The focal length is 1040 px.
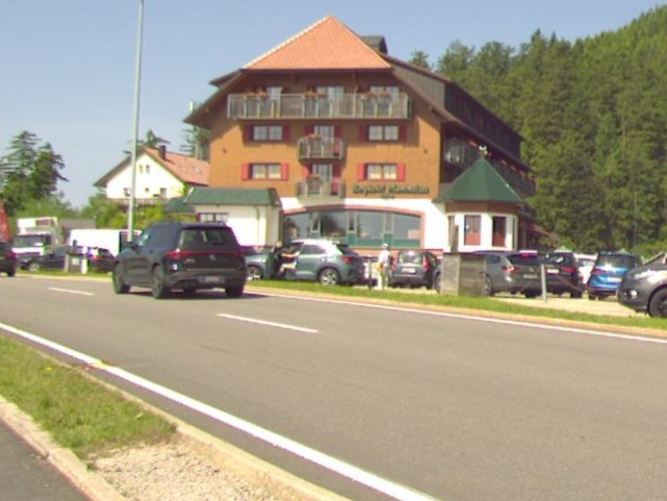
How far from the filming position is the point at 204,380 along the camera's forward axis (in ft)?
34.7

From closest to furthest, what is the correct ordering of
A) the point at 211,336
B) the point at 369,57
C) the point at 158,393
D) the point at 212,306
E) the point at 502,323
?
the point at 158,393 → the point at 211,336 → the point at 502,323 → the point at 212,306 → the point at 369,57

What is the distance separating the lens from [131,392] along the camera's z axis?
10.00m

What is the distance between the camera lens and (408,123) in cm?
7852

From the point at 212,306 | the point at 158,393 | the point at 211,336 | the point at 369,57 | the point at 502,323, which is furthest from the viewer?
the point at 369,57

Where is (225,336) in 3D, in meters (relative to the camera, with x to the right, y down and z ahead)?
(-1.42, 1.15, 15.12)

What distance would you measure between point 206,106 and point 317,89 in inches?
329

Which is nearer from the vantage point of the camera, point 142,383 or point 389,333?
point 142,383

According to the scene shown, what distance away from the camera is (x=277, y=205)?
268 ft

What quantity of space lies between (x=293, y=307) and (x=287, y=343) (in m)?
7.93

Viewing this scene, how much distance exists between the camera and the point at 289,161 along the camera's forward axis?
8184cm

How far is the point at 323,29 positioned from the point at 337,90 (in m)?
4.75

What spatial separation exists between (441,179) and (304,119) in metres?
11.0

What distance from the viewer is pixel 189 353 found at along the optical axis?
13.2 metres

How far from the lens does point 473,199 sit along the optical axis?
74876 millimetres

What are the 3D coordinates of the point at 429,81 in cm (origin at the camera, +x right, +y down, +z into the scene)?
(729, -1246, 7916)

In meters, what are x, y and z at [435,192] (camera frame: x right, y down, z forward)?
(7.61, -4.18, 77.73)

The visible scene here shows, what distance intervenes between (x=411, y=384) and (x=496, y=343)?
4.18 metres

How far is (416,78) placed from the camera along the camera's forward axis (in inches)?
3136

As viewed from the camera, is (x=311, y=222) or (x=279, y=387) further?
(x=311, y=222)

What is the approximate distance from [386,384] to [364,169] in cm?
7021

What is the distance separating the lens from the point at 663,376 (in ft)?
32.7

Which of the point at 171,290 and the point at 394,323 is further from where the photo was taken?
the point at 171,290
